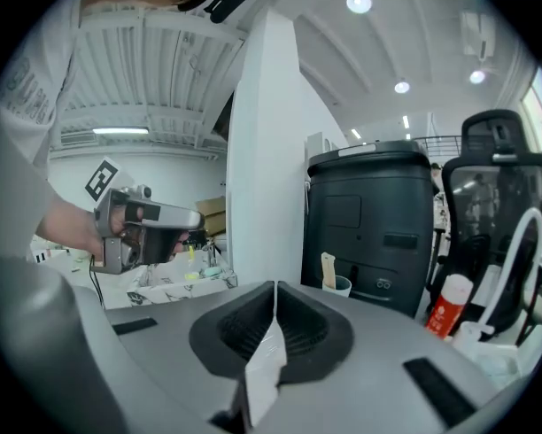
The camera sees point (209,270) at a depth of 0.62 m.
The camera sees point (328,103) at a depth of 3.87 m.
The camera sees point (366,106) at a depth of 3.41 m.
The camera sees point (274,239) at a depth of 0.47 m.
The camera sees point (204,193) at a depth of 3.57 m.
